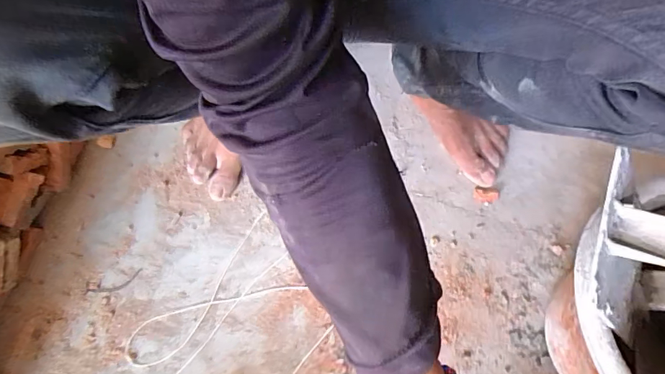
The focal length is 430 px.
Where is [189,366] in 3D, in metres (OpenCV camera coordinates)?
(-0.155, 0.194, 0.463)

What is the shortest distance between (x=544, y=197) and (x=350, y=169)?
37.1 centimetres

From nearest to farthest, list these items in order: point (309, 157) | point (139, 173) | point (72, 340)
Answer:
point (309, 157) < point (72, 340) < point (139, 173)

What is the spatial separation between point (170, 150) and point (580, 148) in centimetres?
51.1

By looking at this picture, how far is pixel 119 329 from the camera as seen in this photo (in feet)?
1.534

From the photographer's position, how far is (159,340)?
0.467 meters

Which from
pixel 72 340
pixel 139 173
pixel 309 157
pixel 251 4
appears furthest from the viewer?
pixel 139 173

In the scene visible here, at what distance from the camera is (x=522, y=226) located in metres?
0.529

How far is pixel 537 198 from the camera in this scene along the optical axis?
0.540 m

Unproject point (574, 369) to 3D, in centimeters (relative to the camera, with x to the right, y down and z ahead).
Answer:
(22.4, 16.9, 42.3)

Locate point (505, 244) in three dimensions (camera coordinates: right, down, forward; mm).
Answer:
(201, 67, 521)

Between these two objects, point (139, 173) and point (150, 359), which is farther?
point (139, 173)

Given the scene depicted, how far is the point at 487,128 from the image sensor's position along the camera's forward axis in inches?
21.24

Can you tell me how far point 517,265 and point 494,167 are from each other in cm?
11.7

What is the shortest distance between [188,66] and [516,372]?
1.478ft

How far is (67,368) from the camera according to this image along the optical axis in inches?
17.83

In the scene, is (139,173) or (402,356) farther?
(139,173)

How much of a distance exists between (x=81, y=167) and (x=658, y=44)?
0.547m

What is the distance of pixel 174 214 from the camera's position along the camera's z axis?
0.510 metres

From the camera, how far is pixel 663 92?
0.785ft

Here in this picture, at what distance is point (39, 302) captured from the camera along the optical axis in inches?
18.18

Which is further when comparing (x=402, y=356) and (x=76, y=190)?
(x=76, y=190)

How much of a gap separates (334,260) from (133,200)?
34.7 cm
